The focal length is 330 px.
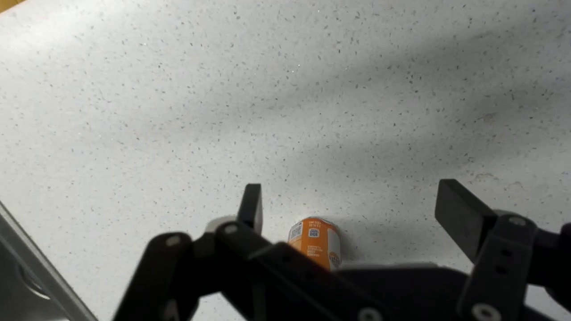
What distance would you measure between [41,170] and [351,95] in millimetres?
345

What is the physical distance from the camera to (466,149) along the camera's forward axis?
304 mm

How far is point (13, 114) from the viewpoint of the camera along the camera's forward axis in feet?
1.100

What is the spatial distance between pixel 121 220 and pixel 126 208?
2.1cm

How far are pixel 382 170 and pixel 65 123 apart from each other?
0.325 metres

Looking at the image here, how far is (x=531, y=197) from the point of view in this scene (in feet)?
1.043

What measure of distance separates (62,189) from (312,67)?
0.312m

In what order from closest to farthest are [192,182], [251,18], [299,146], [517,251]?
1. [517,251]
2. [251,18]
3. [299,146]
4. [192,182]

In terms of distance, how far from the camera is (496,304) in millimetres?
71

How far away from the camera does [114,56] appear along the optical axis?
11.78 inches

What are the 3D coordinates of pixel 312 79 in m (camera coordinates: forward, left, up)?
(0.290, -0.022, 0.069)

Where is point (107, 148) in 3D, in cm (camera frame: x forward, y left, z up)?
(34.1, 18.9, 0.9)

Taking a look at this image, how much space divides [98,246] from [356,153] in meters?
0.333

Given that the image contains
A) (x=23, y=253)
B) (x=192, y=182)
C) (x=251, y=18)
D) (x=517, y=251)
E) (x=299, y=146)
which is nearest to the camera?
(x=517, y=251)

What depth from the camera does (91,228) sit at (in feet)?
1.279

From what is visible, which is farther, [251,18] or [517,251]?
[251,18]

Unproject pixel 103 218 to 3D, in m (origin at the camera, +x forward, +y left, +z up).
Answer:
(0.381, 0.217, -0.072)

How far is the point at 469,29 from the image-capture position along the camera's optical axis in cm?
26.2

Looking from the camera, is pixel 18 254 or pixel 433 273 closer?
pixel 433 273

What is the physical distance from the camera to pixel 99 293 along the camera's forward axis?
43.7cm

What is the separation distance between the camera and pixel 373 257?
36.7 centimetres

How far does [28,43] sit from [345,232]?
0.361 metres

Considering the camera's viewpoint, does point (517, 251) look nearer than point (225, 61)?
Yes
